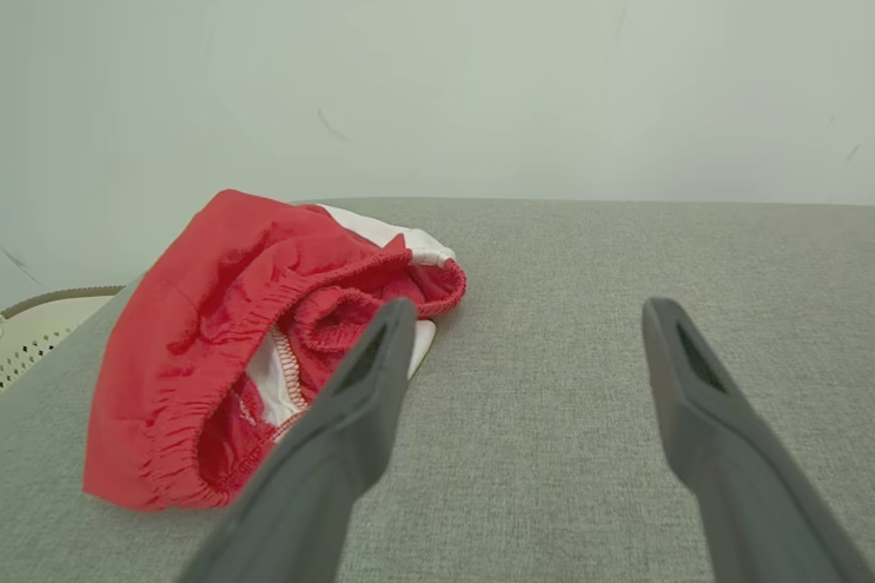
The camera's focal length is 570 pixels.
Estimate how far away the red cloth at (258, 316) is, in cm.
23.2
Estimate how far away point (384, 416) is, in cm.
8.4
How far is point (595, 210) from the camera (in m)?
0.428
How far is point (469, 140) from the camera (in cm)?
61.1
